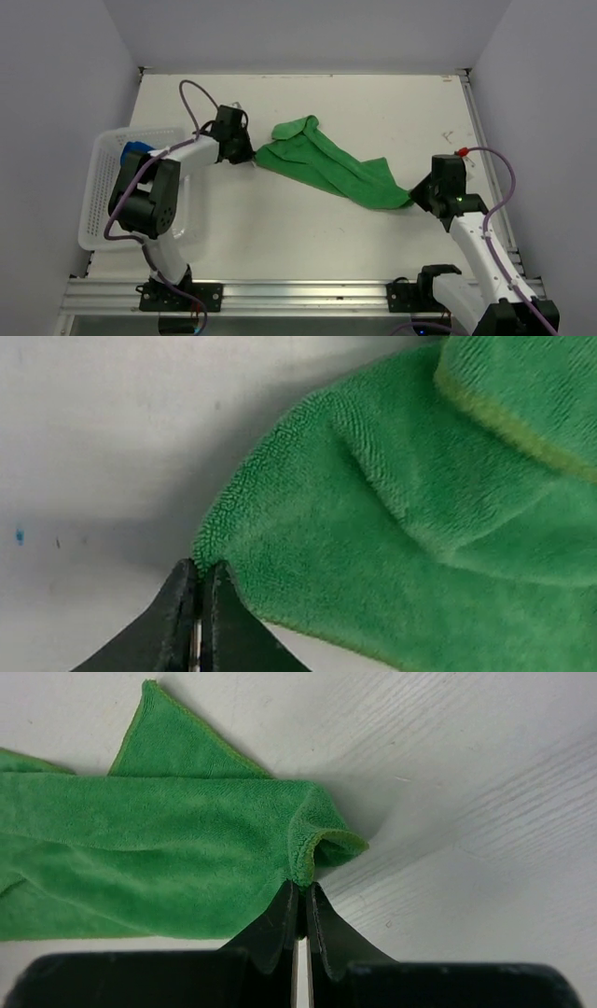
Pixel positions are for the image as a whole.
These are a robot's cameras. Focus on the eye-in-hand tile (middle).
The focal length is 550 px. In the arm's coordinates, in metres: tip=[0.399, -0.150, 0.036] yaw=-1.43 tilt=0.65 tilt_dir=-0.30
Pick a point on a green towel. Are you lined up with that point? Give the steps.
Green towel: pixel (455, 557)
Where the gripper would land if lowered straight down: (186, 536)
Offset right in the picture ≈ 0.085 m
Offset up in the picture ≈ -0.010 m
Picture right, in the arm's axes = (cos(yaw), sin(yaw)) = (cos(-1.43), sin(-1.43)) = (0.140, -0.990)
Picture up, in the arm's axes = (-sin(yaw), cos(yaw)) = (0.990, 0.140)
Move = offset right × picture right + offset up × picture up = 0.085 × (0.140, -0.990) + (-0.010) × (0.990, 0.140) = (0.002, -0.086) m
New position = tip + move = (0.399, -0.150) + (0.002, -0.086) = (0.401, -0.236) m
Distance to move = √(0.002² + (-0.086)²) = 0.086 m
Lined up (within 0.02 m)? 0.086 ≥ 0.02, so no
